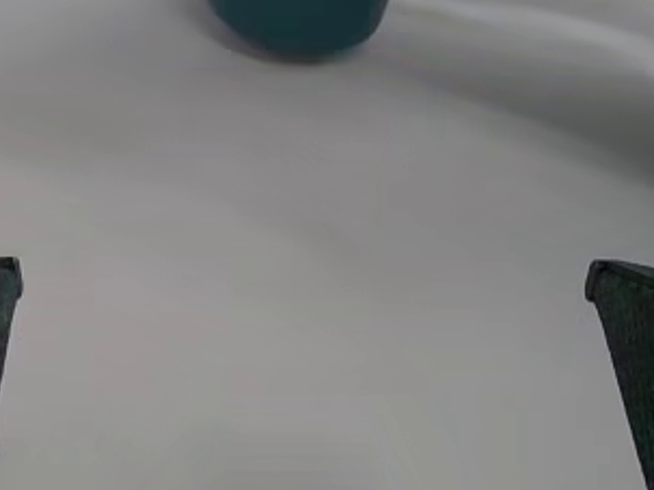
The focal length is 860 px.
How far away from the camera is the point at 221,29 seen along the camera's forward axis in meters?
0.336

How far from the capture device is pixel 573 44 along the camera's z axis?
15.26 inches

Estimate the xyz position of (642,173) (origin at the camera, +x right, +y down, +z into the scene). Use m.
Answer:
(0.110, -0.025, 0.314)

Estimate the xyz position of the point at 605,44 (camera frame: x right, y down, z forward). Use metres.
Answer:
(0.124, -0.090, 0.395)

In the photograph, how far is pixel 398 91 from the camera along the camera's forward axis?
1.058 ft

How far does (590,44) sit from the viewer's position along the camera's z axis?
391mm

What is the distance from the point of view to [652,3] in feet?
1.478

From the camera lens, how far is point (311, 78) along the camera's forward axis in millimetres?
318

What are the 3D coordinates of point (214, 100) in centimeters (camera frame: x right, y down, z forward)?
(-3.9, -5.0, 29.5)

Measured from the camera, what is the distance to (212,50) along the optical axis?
0.320m

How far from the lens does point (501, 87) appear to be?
13.44 inches

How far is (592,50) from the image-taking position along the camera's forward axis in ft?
1.265
